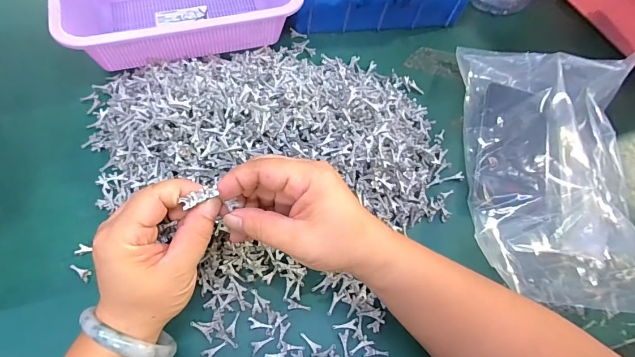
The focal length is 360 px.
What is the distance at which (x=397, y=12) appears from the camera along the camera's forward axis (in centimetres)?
47.2

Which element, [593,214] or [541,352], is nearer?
[541,352]

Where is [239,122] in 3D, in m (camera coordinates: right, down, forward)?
(-0.076, -0.053, 0.339)

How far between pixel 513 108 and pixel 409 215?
16.7 cm

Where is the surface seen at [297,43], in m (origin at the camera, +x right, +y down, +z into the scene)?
(-0.027, -0.170, 0.459)

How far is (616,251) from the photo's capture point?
1.259 feet

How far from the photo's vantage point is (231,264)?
1.060 ft

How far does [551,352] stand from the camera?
0.849 feet

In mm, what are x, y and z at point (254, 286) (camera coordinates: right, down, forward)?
(-58, 98, 323)

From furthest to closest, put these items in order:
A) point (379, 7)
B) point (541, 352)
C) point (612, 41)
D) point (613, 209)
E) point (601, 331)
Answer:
point (612, 41)
point (379, 7)
point (613, 209)
point (601, 331)
point (541, 352)

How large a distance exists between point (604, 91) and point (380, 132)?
26.8 cm

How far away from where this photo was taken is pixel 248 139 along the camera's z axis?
13.50 inches

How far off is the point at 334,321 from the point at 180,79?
0.925 feet

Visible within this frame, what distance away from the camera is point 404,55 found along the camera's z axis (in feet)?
1.58

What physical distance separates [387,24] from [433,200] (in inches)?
9.65

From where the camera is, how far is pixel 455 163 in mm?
407

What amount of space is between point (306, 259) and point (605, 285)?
0.31m

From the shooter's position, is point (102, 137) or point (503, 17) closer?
point (102, 137)

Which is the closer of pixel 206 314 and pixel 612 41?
pixel 206 314

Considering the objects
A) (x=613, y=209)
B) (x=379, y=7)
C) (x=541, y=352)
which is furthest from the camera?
(x=379, y=7)

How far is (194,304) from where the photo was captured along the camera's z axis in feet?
1.01

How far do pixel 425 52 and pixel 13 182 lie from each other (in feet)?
1.62

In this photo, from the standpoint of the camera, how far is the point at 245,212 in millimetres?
244
